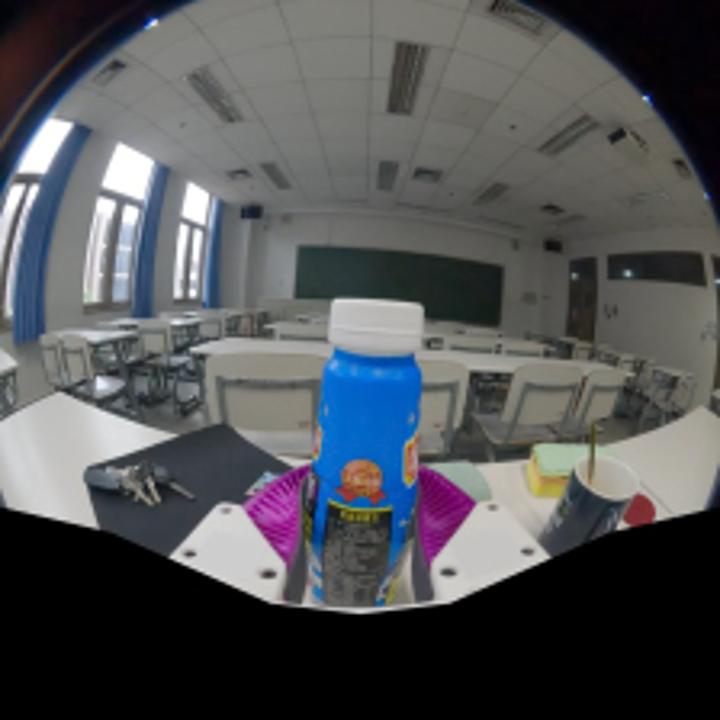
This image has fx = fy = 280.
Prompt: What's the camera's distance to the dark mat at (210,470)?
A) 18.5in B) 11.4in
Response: B)

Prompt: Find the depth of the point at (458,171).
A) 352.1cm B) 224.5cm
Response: A)

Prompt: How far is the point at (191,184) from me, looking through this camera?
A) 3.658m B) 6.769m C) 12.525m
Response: A)

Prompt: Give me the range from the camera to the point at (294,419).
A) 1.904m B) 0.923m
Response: B)

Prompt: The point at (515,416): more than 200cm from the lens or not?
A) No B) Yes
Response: A)

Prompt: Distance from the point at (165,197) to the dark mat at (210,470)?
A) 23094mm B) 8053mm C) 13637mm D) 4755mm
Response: D)

